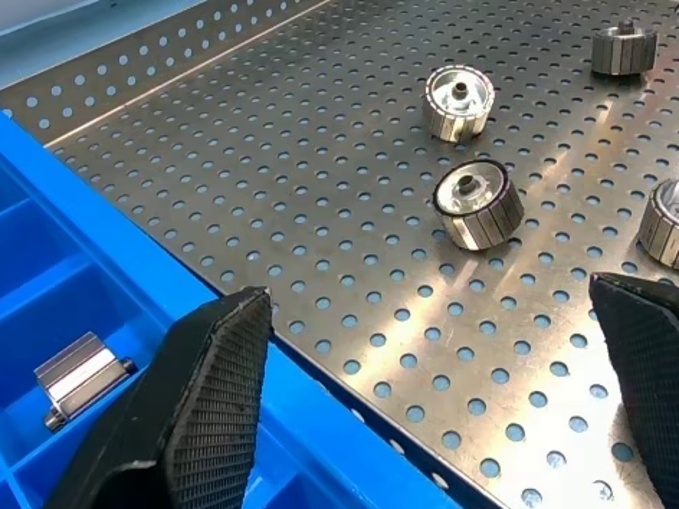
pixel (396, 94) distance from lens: 14.0 inches
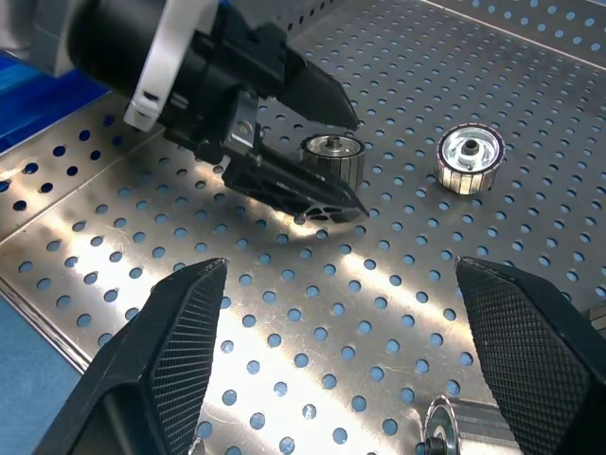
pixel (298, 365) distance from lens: 6.8 inches
